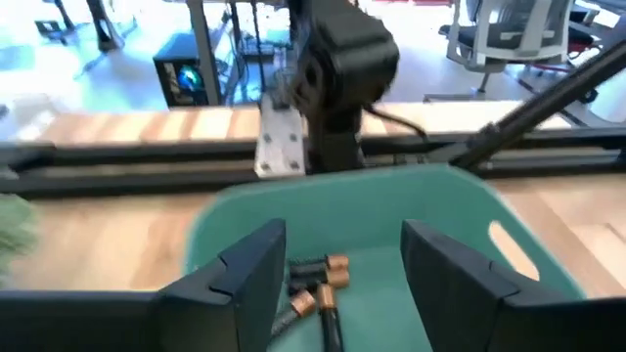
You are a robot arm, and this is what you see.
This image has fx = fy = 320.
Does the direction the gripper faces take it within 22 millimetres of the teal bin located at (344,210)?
no

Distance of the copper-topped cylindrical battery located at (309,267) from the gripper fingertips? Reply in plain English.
The copper-topped cylindrical battery located at (309,267) is 148 millimetres away.

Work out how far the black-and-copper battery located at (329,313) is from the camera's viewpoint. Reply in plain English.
About 222 millimetres from the camera.

